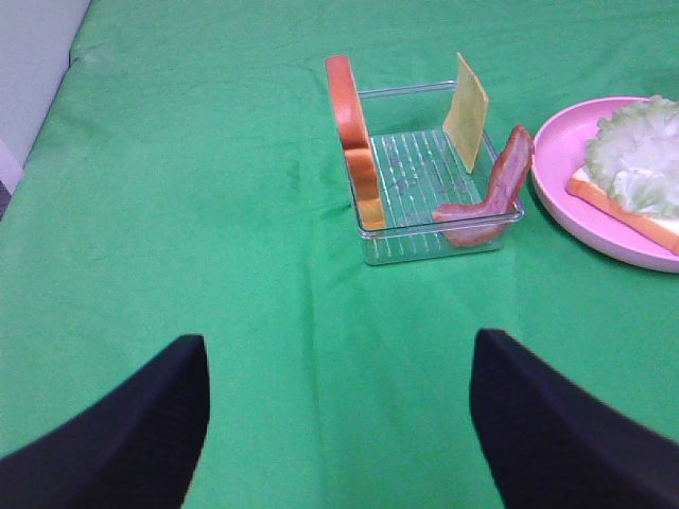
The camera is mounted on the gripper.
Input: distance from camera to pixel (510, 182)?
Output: About 42.3 centimeters.
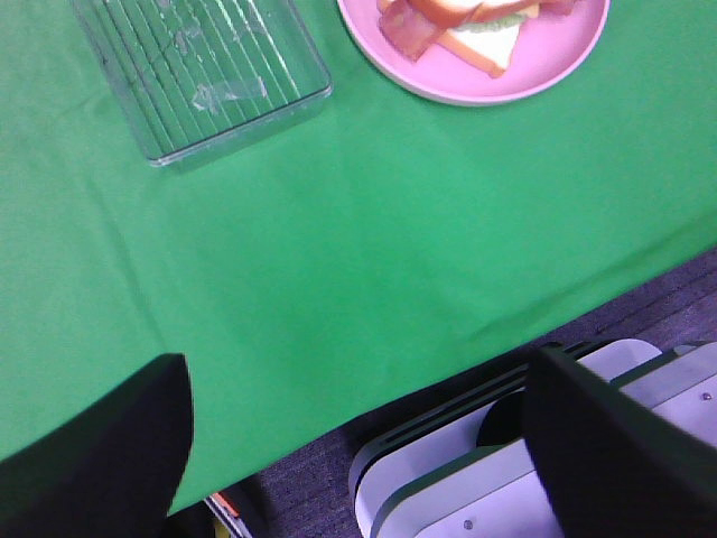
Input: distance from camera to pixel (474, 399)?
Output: About 91.7 centimeters.
